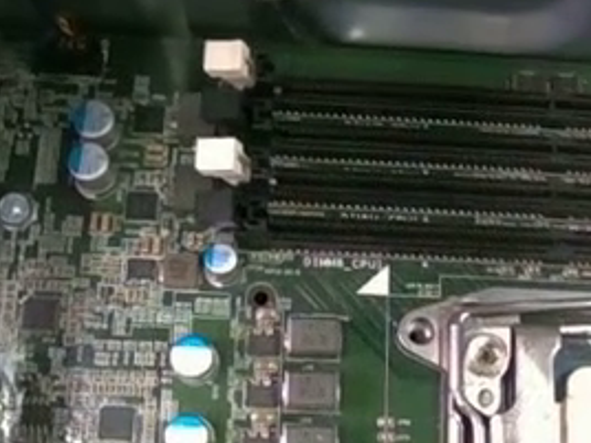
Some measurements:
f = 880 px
Checking: how far is the spot at 307,389 from my camera right now?
A. 167 millimetres B. 636 millimetres C. 326 millimetres
A. 167 millimetres
From where this photo was taken, how far away is the spot at 120,347?
A. 334 millimetres B. 176 millimetres C. 93 millimetres
B. 176 millimetres
Depth of the spot at 316,40 from the viewer?
A. 41 millimetres B. 90 millimetres C. 196 millimetres
C. 196 millimetres
I want to know how far the spot at 192,206 is from the camera.
A. 123 millimetres B. 183 millimetres
B. 183 millimetres
Camera distance of the spot at 444,281?
A. 181 millimetres B. 107 millimetres
A. 181 millimetres
Could you check which is nearer to the camera, the spot at 177,69 or the spot at 221,212?
A. the spot at 177,69 B. the spot at 221,212
B. the spot at 221,212
Quick check: how far is the spot at 120,347 from the spot at 307,389?
A. 21 millimetres B. 139 millimetres C. 39 millimetres D. 74 millimetres
C. 39 millimetres
